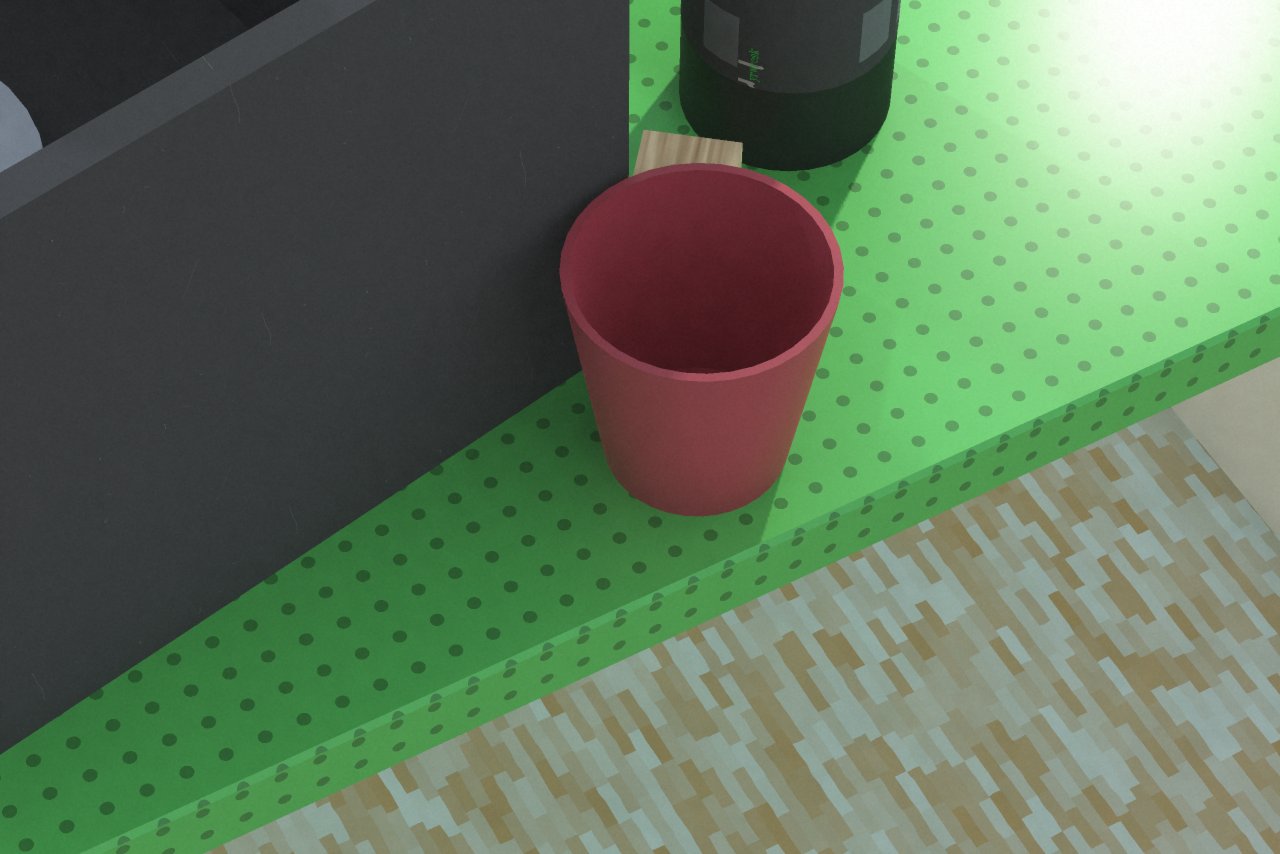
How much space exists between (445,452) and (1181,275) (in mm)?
262

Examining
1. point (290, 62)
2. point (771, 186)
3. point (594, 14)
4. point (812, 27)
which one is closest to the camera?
point (290, 62)

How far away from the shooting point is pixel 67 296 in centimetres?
84.4

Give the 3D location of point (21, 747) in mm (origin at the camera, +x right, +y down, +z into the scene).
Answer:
(-189, 98, 967)

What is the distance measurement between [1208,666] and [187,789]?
1037 mm

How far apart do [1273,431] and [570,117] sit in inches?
40.16

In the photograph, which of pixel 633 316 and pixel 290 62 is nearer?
pixel 290 62

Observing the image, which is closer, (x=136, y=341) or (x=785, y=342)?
(x=136, y=341)

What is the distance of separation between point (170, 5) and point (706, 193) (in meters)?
0.259

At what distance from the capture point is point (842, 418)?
41.13 inches

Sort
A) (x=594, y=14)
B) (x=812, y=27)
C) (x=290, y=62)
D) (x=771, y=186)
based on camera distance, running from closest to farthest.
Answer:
(x=290, y=62) < (x=594, y=14) < (x=771, y=186) < (x=812, y=27)

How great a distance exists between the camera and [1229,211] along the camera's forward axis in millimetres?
1100

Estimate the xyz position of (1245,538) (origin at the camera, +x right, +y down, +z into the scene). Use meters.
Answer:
(0.371, 0.068, 1.935)

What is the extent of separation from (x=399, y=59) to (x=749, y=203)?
161mm

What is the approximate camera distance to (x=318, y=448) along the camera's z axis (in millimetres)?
977

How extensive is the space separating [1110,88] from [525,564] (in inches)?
11.53

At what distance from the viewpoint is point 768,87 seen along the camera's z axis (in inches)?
42.42

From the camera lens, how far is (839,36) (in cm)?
106.0

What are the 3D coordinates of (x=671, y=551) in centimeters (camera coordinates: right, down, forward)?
(1.0, 4.0, 101.2)

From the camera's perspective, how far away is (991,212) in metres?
1.099

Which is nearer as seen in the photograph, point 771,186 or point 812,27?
point 771,186

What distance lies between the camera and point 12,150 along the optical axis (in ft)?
3.582

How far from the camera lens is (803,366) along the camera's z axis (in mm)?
962
